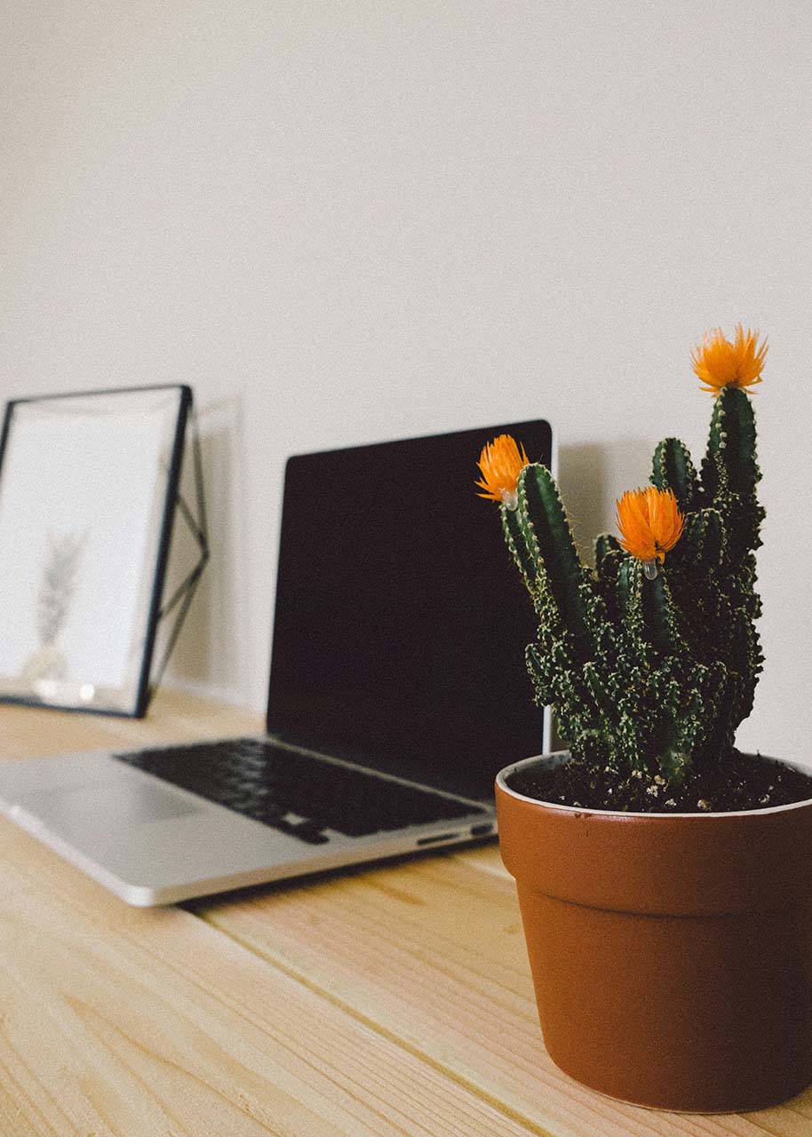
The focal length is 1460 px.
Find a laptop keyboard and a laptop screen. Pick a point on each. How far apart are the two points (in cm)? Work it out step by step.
Laptop keyboard: at (296, 789), depth ≈ 78.4 cm
Laptop screen: at (404, 612), depth ≈ 82.7 cm
Gap in the image plane ≈ 11.0 cm
Depth gap = 82.7 − 78.4 = 4.3 cm
Straight-line distance = √(gap in the image plane² + depth gap²) = √(11.0² + 4.3²) = 11.8 cm
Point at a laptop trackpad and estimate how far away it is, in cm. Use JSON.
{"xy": [106, 805], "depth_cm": 75.3}
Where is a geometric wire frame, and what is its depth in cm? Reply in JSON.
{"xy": [198, 568], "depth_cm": 111.9}
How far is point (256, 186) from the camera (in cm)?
104.6
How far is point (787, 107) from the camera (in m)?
0.67
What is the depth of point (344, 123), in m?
0.95
